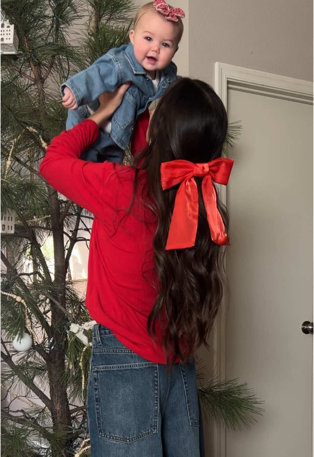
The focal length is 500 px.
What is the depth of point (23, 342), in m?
1.307
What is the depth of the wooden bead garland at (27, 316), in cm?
128.4
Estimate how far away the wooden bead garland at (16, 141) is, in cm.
131.5
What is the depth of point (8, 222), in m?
1.275
